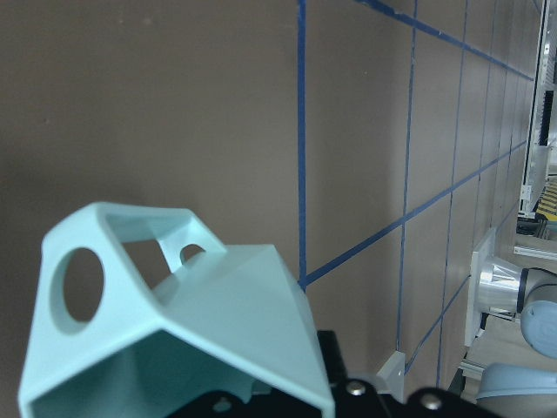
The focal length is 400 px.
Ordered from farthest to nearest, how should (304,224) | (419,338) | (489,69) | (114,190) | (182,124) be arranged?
(489,69) → (419,338) → (304,224) → (182,124) → (114,190)

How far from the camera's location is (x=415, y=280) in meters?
0.611

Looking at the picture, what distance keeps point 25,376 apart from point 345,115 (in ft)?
1.051

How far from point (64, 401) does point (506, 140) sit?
4.300 feet

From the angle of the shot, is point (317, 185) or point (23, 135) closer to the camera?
point (23, 135)

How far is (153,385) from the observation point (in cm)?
15.9

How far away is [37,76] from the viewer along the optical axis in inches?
6.30

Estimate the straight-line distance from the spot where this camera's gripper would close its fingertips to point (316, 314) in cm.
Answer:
21.6

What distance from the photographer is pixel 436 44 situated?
0.555m

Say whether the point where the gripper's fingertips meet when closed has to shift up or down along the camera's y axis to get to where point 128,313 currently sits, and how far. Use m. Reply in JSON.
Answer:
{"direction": "up", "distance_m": 0.031}

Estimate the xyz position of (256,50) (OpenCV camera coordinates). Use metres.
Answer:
(-0.016, -0.104, 0.261)

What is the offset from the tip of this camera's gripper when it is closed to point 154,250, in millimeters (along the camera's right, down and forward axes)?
(-80, -36, 56)

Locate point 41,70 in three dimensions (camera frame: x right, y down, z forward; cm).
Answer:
(-9.6, -5.6, 16.1)

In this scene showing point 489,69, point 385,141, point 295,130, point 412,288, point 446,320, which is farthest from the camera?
point 489,69

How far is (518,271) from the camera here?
0.988 m

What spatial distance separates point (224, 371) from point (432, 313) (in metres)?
0.625

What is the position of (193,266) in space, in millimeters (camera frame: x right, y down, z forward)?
(-38, 24, 174)

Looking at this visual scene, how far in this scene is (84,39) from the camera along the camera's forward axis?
17.3cm

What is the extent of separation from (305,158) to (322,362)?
219 millimetres

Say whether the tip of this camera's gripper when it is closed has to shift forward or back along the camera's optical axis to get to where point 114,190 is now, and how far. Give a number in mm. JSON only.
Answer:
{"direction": "forward", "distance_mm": 33}

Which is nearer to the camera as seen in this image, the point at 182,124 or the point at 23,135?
the point at 23,135

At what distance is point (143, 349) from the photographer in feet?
0.519

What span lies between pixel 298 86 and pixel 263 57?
45 millimetres

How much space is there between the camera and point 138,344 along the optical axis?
0.516 feet

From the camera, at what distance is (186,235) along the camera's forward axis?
0.211 meters

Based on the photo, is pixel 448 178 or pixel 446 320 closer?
pixel 448 178

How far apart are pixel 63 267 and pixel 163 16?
0.135 metres
